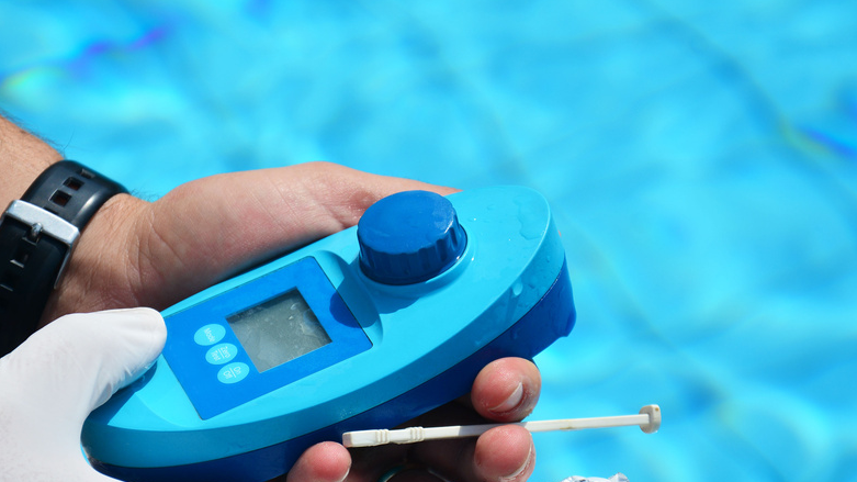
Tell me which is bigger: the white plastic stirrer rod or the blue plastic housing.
The blue plastic housing
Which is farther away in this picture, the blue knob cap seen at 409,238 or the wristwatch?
The wristwatch
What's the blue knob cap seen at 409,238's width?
3.1 cm
